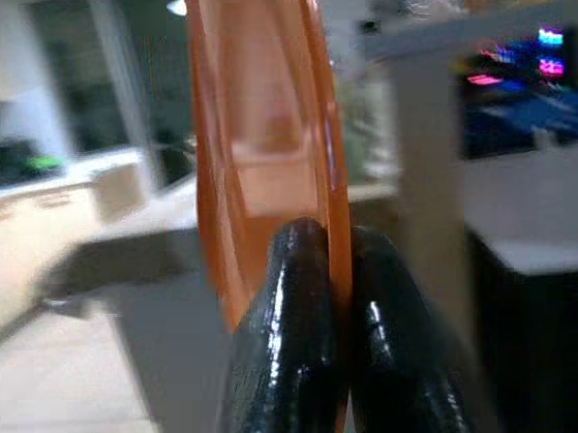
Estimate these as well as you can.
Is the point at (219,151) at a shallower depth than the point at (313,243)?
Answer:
No.
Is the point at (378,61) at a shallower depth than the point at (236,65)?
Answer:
No.
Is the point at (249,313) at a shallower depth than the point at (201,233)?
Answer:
Yes.
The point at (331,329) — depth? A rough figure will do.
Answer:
Around 6cm.
